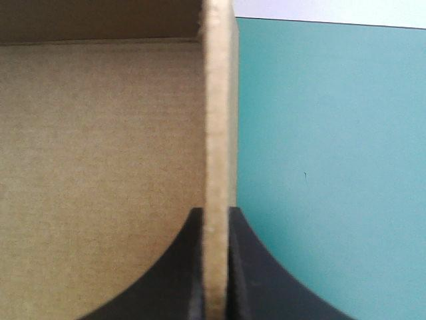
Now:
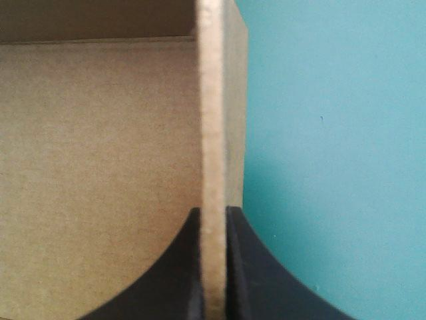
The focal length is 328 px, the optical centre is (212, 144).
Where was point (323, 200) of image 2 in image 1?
[298, 252]
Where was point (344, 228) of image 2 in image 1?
[316, 281]
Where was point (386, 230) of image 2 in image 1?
[355, 286]
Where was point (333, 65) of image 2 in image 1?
[314, 126]
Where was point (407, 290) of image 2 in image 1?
out of view
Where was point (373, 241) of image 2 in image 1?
[342, 297]
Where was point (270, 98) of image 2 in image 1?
[256, 151]
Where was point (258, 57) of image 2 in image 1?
[248, 114]
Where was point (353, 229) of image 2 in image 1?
[325, 283]
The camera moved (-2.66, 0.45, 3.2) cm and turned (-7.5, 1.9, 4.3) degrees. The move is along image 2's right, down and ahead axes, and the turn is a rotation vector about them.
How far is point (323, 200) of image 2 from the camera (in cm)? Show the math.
Same point in image 1: (298, 252)
Lens distortion: small
Corrected for the turn = (298, 252) rotated by (7.5, -1.9, -4.3) degrees = (290, 199)
Disparity in x = 290 - 323 = -33 px
Pixels from centre = 290 - 212 = 78 px
Depth = (focal length * move right - pixels from centre * move ahead) / disparity = (328 * (-2.66) - 78 * 3.2) / (-33) = (-872.48 - 249.6) / (-33) = -1122.08 / (-33) = 34.0 cm
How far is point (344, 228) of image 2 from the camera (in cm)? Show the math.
Same point in image 1: (316, 281)
Lens distortion: small
Corrected for the turn = (316, 281) rotated by (7.5, -1.9, -4.3) degrees = (308, 225)
Disparity in x = 308 - 344 = -36 px
Pixels from centre = 308 - 212 = 96 px
Depth = (focal length * move right - pixels from centre * move ahead) / disparity = (328 * (-2.66) - 96 * 3.2) / (-36) = (-872.48 - 307.2) / (-36) = -1179.68 / (-36) = 32.8 cm
